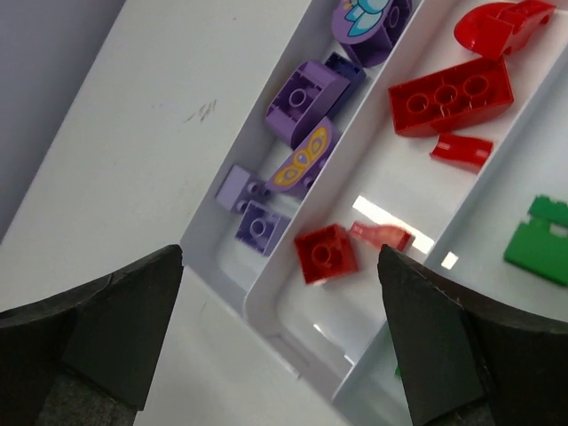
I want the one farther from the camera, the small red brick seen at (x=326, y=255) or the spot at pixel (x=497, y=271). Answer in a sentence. Between the small red brick seen at (x=326, y=255) and the spot at pixel (x=497, y=271), the one lying at greater depth is the small red brick seen at (x=326, y=255).
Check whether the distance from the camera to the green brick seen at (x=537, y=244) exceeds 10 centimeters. Yep.
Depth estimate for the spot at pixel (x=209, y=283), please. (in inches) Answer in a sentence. Looking through the camera, the spot at pixel (x=209, y=283) is about 10.0 inches away.
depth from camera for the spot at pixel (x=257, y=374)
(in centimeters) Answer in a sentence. The distance between the lens and the spot at pixel (x=257, y=374) is 26.2 centimeters.
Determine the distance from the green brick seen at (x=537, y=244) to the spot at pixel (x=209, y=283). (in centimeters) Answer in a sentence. Between the green brick seen at (x=537, y=244) and the spot at pixel (x=209, y=283), the distance is 20.1 centimeters.
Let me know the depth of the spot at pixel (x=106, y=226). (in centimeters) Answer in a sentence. The range from the camera to the spot at pixel (x=106, y=226) is 39.2 centimeters.
